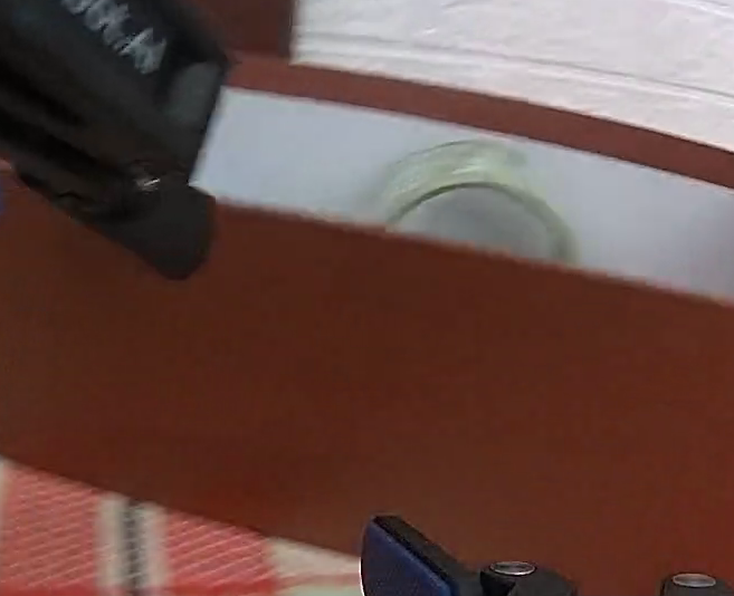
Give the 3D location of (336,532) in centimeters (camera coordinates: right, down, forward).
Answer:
(-0.8, 7.0, 24.3)

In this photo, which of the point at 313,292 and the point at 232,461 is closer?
the point at 313,292

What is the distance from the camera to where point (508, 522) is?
0.237 m

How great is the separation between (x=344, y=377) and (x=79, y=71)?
146 millimetres

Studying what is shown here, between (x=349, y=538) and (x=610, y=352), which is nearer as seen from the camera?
(x=610, y=352)

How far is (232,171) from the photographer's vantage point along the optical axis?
15.41 inches

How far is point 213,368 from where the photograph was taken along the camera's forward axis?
23.2 cm

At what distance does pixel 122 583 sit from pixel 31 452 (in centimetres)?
6.2

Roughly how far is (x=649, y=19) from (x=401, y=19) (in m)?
0.212

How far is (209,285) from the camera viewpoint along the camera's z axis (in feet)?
0.719

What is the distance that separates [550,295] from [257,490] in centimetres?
10.5

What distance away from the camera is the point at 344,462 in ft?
0.782

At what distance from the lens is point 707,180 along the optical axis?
0.361 m

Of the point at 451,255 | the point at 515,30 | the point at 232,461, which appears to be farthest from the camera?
the point at 515,30

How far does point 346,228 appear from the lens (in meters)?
0.204

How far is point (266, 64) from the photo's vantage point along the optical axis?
37.2 centimetres

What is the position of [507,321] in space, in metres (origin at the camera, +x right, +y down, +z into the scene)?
(0.036, 0.006, 0.208)

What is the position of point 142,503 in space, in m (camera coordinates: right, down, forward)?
(-0.069, 0.065, 0.246)

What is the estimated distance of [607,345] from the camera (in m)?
0.206

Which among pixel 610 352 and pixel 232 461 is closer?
pixel 610 352

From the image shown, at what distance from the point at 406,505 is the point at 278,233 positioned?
0.090 meters

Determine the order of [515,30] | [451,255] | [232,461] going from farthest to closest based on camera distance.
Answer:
[515,30] → [232,461] → [451,255]

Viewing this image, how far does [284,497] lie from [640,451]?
0.345 feet
